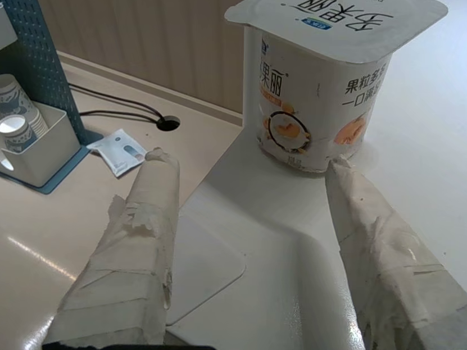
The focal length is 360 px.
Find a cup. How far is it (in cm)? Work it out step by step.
Pixel: (12, 127)
Endpoints: (5, 117), (25, 148)
Span in the image = √((25 − 5)² + (148 − 117)²) = 37 px
Physical span ≈ 7.0 cm
Depth = focal length × physical span / span in the image = 360 × 7.0 / 37 = 68.1 cm
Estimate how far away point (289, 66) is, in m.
0.13
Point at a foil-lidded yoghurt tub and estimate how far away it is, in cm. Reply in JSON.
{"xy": [335, 30], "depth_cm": 12.6}
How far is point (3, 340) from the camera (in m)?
0.58
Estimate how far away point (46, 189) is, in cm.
77.9
